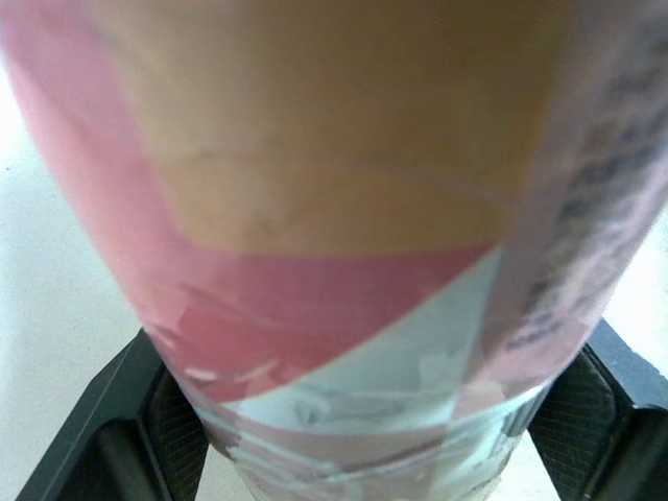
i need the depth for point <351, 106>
Approx. 3.8 cm.
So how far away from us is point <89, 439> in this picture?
Approx. 5.7 cm.
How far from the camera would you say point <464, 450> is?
Approx. 6.2 cm.
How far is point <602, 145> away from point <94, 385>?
Approx. 7.8 cm.
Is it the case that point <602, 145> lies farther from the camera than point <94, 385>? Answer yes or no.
No.
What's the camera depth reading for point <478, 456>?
Approx. 6.4 cm.
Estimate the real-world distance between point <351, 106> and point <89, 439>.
Approx. 5.8 cm.
